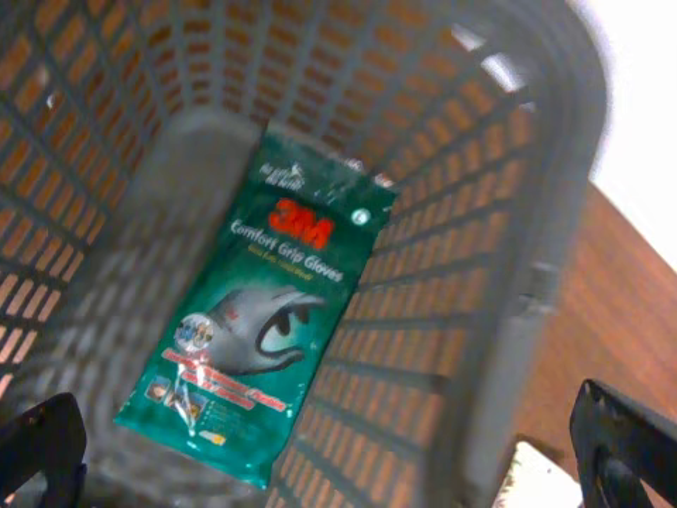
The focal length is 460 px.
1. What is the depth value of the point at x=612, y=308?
approx. 56.6 centimetres
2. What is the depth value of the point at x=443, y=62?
approx. 28.7 centimetres
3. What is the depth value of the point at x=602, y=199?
approx. 59.6 centimetres
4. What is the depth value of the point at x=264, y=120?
approx. 44.2 centimetres
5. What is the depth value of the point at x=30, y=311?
approx. 33.6 centimetres
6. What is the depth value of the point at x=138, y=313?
approx. 39.5 centimetres
